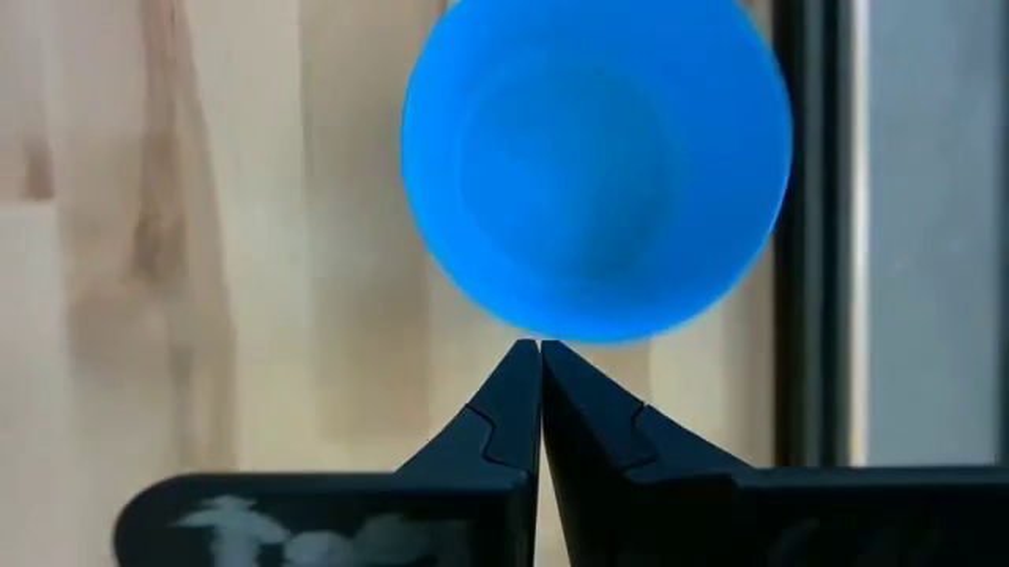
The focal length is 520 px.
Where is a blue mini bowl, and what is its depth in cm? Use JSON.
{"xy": [596, 118], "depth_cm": 19.5}
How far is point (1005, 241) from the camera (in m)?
0.218
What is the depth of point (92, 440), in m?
0.188
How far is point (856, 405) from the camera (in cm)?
19.8
